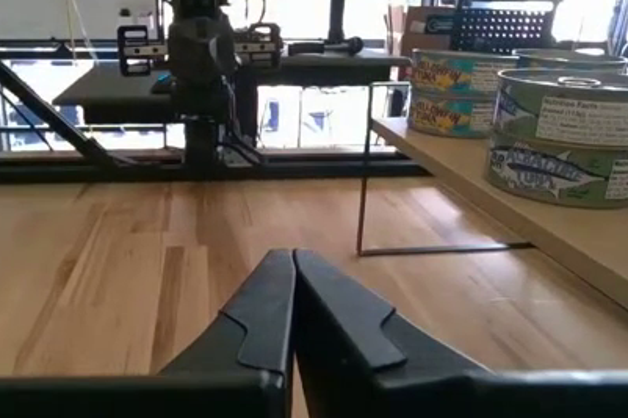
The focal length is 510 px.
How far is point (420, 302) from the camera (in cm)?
45.3
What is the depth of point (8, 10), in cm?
300.4
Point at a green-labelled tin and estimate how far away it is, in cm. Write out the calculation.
Location: (575, 176)
Opposite edges: (566, 205), (571, 146)
Apparent size = sqrt((571 - 566)^2 + (205 - 146)^2) = 59 px
True size: about 3.3 cm
Distance = focal length * true size / apparent size = 510 * 3.3 / 59 = 28.5 cm
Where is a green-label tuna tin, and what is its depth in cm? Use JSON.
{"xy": [578, 108], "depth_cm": 25.7}
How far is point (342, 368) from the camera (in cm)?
6.9
